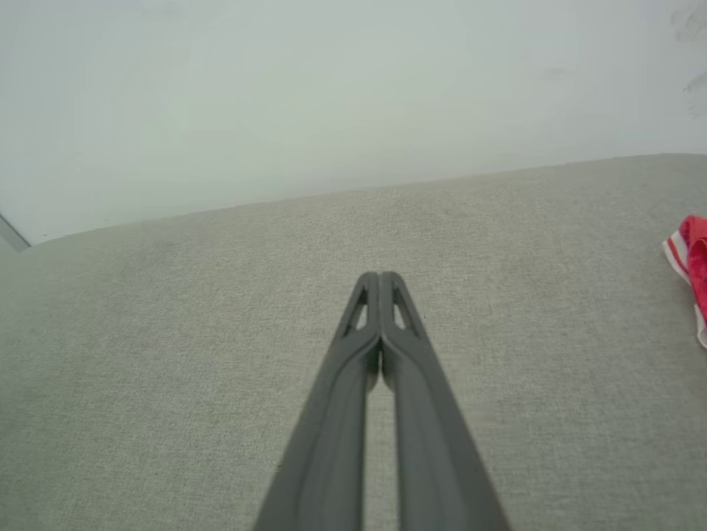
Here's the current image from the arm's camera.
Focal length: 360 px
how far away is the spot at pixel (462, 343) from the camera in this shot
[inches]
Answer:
Relative to the camera, the spot at pixel (462, 343) sits at a depth of 9.8in.
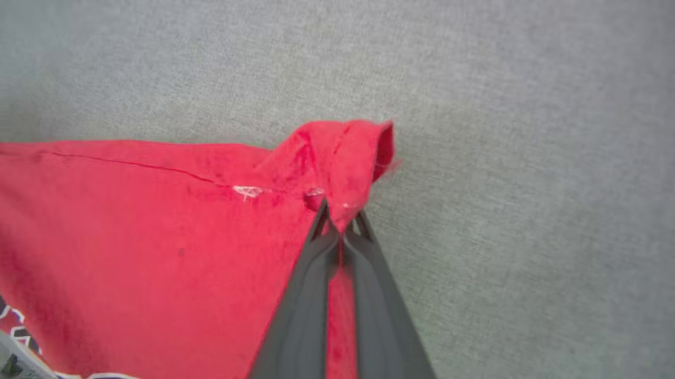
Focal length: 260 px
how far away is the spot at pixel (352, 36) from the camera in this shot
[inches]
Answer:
Relative to the camera, the spot at pixel (352, 36) sits at a depth of 6.5in.
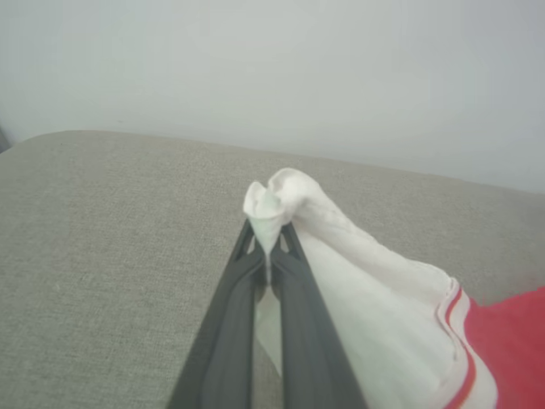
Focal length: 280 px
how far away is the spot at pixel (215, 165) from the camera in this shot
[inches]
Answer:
Relative to the camera, the spot at pixel (215, 165) sits at a depth of 14.7in.
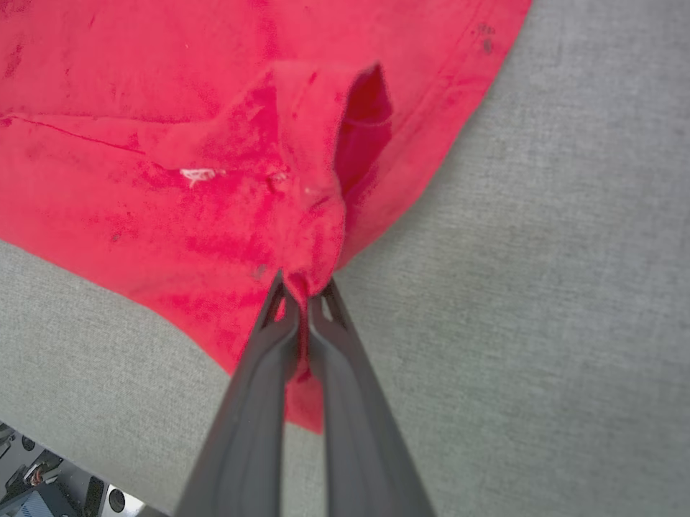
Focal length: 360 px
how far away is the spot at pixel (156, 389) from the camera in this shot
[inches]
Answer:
Relative to the camera, the spot at pixel (156, 389) sits at a depth of 6.5in.
